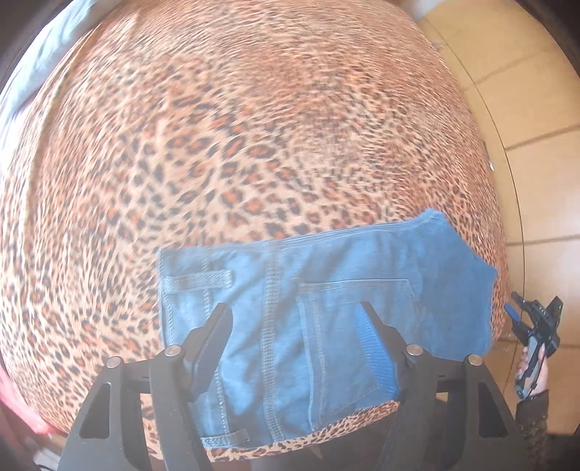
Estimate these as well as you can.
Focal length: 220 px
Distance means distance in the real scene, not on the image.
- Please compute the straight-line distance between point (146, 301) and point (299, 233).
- 0.164 m
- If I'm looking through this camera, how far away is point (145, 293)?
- 0.169 m
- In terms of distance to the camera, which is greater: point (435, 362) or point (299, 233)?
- point (299, 233)
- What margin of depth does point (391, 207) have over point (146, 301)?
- 0.099 m
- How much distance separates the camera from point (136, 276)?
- 0.167 m
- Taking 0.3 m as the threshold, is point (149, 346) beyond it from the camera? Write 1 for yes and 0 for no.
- 0
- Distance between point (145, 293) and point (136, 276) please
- 0.017 m
